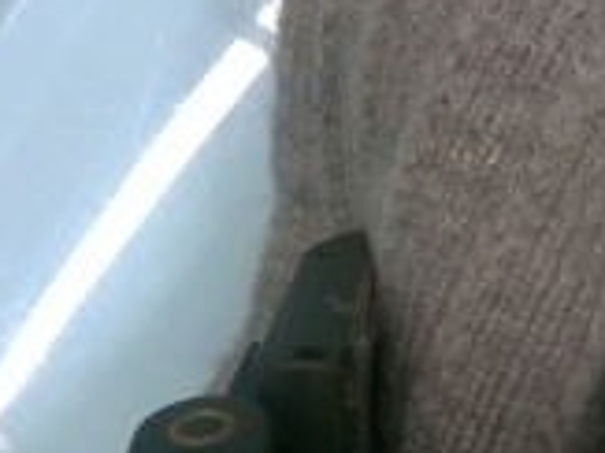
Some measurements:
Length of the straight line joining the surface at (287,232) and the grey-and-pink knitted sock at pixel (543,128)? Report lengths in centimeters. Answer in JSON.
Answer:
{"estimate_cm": 5.5}
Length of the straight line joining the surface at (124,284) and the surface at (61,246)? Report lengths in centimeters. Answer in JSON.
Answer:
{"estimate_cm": 1.3}
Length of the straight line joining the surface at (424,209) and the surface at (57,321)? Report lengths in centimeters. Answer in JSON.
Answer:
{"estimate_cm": 8.1}
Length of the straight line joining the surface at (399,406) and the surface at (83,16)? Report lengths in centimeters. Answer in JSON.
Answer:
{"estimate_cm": 9.7}
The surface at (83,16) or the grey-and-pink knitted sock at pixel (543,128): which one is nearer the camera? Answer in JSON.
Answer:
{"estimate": "grey-and-pink knitted sock at pixel (543,128)"}
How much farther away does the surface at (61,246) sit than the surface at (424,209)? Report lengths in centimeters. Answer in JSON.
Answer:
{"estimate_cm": 5.4}
